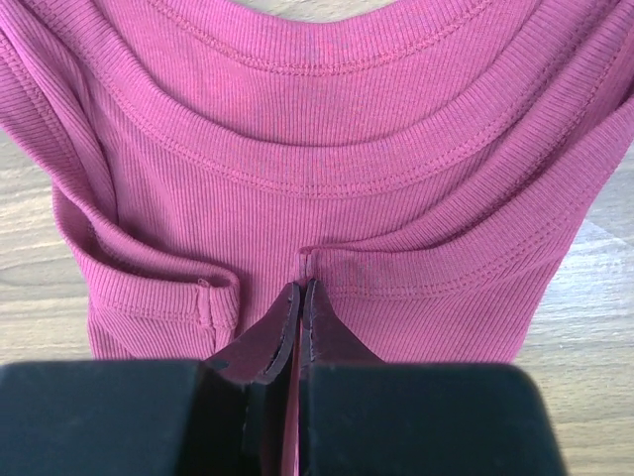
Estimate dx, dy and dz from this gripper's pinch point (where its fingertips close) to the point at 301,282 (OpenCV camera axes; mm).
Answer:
(-2, -2, 15)

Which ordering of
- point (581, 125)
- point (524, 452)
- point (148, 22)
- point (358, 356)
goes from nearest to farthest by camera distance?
1. point (524, 452)
2. point (358, 356)
3. point (581, 125)
4. point (148, 22)

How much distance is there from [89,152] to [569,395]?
222mm

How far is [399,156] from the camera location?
0.475ft

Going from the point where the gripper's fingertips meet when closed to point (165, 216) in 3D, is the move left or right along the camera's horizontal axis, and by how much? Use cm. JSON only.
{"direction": "left", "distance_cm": 6.2}

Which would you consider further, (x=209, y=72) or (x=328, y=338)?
(x=209, y=72)

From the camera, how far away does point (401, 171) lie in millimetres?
146

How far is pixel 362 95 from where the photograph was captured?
0.469 ft

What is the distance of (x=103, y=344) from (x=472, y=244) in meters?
0.169

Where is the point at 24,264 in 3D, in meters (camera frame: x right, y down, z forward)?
(-0.153, 0.012, 0.201)

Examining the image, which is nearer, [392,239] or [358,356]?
[358,356]

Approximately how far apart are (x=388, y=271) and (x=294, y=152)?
5.9 cm

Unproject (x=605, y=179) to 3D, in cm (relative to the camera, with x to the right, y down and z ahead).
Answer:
(9.4, -2.0, 12.7)

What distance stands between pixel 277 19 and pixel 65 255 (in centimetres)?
15.1

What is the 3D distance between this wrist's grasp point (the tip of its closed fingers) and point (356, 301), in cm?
2.3

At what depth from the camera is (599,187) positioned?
12.8 cm

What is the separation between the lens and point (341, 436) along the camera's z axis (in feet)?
0.098

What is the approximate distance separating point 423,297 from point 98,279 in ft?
0.446

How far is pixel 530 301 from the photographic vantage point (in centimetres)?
14.6

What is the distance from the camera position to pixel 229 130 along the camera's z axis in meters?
0.154

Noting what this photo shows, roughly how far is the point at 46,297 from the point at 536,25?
9.81 inches

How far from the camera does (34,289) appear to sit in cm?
20.4

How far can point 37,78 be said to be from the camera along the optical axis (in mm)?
150

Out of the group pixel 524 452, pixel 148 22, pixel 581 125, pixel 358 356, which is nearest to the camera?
pixel 524 452

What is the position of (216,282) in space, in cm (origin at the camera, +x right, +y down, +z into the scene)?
(-4.4, 1.8, 16.9)

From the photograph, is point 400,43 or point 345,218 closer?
point 400,43

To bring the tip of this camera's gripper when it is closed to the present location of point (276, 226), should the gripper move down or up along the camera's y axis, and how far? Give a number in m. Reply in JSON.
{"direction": "up", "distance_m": 0.025}
